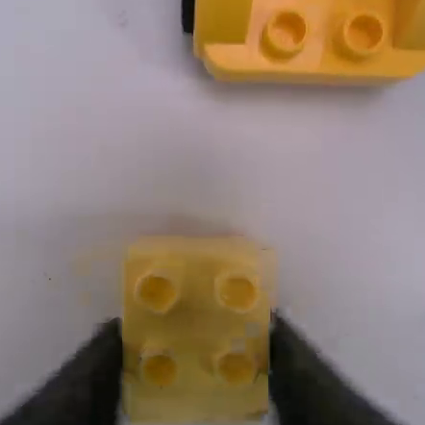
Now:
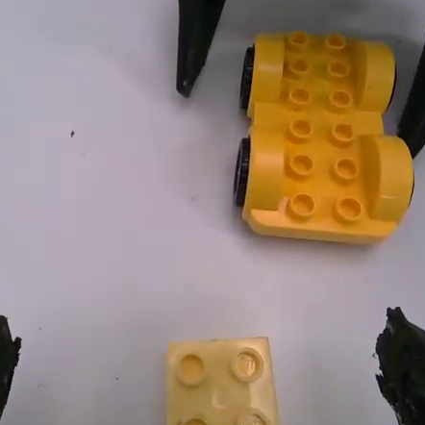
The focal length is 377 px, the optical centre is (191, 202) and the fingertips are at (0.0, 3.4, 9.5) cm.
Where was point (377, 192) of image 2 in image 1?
[415, 3]
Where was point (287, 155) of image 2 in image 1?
out of view
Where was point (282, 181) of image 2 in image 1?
out of view
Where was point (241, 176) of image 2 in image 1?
out of view
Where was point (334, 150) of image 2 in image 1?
out of view
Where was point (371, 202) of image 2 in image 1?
[402, 21]
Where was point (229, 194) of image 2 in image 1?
[177, 11]
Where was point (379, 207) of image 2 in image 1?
[413, 30]
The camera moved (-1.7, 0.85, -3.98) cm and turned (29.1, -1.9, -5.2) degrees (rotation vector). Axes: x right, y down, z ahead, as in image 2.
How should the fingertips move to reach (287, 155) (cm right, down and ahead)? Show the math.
In image 1: out of view, so can't triangulate
Depth by eye ≈ 14.2 cm
Right of the camera = (x - centre x) · depth / focal length = (287 - 191) · 14.2 / 377 = 3.6 cm
Down from the camera = (y - centre y) · depth / focal length = (155 - 202) · 14.2 / 377 = -1.8 cm
From the fingertips = (right, down, depth) - fingertips = (3.6, -1.8, 14.2) - (0.0, 3.4, 9.5) = (3.6, -5.2, 4.7) cm
Between the fingers? no
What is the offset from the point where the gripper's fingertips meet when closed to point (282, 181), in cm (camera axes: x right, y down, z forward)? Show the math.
In image 1: out of view, so can't triangulate
Depth by eye ≈ 13.7 cm
Right of the camera = (x - centre x) · depth / focal length = (282 - 191) · 13.7 / 377 = 3.3 cm
Down from the camera = (y - centre y) · depth / focal length = (181 - 202) · 13.7 / 377 = -0.8 cm
From the fingertips = (right, down, depth) - fingertips = (3.3, -0.8, 13.7) - (0.0, 3.4, 9.5) = (3.3, -4.2, 4.2) cm
Between the fingers? no
